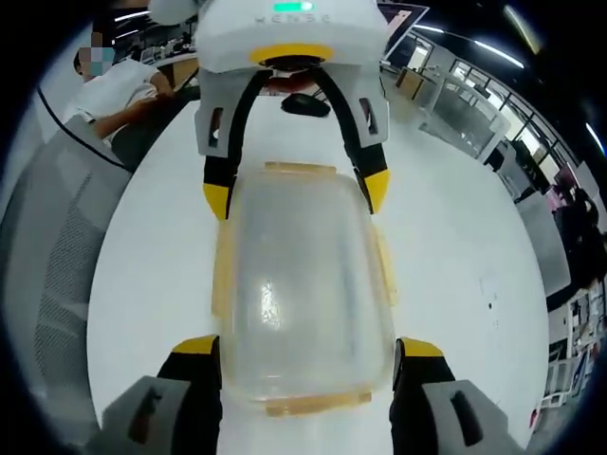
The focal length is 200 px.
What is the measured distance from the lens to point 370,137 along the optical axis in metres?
0.11

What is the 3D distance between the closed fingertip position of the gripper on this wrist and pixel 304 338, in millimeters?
33

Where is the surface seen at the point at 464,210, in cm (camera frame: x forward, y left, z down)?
(31.1, -32.7, -6.4)

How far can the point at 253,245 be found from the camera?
0.582ft

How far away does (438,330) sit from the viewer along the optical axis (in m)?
0.19

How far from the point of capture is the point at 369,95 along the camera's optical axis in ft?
0.30

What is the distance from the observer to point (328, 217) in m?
0.20

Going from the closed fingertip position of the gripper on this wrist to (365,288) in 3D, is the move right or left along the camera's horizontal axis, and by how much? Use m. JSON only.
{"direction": "right", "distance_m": 0.046}

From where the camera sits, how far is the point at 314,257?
183 mm

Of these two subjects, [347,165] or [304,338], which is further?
[347,165]

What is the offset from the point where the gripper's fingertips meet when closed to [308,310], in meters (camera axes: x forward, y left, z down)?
(0.033, 0.008, 0.002)

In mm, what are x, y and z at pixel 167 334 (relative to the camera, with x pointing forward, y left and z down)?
(144, 133, 90)

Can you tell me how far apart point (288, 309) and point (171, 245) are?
5.80 inches

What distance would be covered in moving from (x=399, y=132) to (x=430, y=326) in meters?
0.44

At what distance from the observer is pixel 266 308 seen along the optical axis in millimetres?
156

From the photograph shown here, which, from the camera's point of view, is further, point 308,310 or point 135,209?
point 135,209

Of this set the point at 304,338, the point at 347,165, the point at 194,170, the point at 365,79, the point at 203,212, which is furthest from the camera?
the point at 347,165

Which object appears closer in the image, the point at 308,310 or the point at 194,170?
the point at 308,310

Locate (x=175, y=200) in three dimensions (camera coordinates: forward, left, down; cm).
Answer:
(21.4, 16.5, -5.3)

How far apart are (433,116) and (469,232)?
0.96 meters

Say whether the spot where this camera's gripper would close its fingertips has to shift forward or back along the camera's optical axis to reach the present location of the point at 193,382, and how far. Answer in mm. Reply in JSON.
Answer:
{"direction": "back", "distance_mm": 74}

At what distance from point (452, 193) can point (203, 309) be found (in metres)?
0.47

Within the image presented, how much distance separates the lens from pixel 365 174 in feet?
0.44

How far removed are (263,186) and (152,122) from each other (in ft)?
2.26

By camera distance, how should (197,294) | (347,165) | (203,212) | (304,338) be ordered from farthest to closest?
(347,165)
(203,212)
(197,294)
(304,338)

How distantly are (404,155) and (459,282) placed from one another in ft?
0.88

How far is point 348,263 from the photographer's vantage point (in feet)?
0.61
